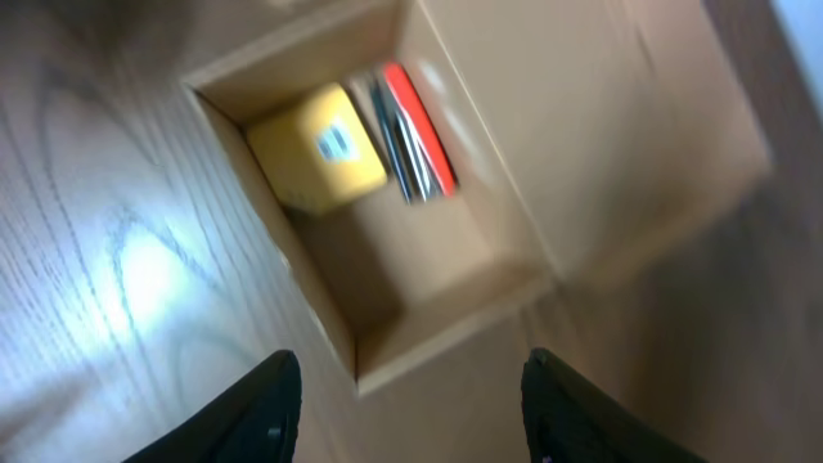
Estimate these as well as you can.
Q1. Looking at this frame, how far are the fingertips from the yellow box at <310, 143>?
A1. 242 mm

